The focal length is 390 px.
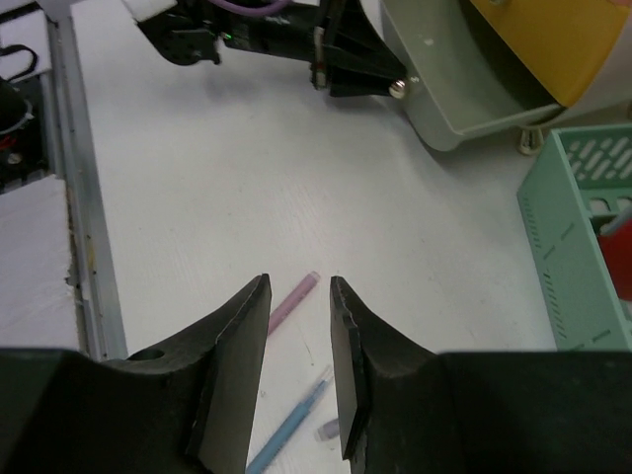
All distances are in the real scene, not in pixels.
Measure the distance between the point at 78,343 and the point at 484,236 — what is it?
0.400 m

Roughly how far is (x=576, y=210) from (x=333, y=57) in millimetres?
261

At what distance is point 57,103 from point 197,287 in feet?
1.356

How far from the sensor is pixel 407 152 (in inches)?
16.86

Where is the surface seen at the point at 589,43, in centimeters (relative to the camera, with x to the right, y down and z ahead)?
(19.6, -14.3, 27.4)

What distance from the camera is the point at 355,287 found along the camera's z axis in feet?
1.183

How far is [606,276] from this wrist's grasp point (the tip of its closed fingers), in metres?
0.218

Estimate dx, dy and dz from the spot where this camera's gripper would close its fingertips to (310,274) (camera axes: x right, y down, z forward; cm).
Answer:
(0.1, 1.3, 21.9)

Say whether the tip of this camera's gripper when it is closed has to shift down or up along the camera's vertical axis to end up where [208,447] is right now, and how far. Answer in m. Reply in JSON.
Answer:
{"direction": "down", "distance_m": 0.020}

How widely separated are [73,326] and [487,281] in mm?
395

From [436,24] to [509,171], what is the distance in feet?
0.627

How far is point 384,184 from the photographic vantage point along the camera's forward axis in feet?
1.351

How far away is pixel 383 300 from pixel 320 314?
5.9 centimetres

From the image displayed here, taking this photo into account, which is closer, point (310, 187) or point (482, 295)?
point (482, 295)

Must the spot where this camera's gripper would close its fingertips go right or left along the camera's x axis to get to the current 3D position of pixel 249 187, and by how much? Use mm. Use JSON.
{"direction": "left", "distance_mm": 69}

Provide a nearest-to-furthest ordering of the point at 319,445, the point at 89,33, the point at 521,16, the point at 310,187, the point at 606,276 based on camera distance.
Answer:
the point at 606,276
the point at 319,445
the point at 521,16
the point at 310,187
the point at 89,33

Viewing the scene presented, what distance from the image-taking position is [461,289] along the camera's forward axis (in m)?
0.346

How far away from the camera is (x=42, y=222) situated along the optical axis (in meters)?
0.448

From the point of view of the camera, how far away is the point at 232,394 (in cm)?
8.0

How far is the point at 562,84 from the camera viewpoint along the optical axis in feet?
1.005

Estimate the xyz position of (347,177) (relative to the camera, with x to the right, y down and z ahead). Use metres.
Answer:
(0.034, -0.072, 0.423)

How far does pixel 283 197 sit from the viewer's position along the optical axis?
421 millimetres

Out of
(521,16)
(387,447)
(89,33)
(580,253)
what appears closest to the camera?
(387,447)

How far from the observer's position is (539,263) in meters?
0.339

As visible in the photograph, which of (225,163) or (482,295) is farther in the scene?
(225,163)

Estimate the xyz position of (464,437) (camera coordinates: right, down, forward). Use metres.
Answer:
(0.012, 0.015, 0.030)

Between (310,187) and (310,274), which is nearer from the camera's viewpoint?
(310,274)
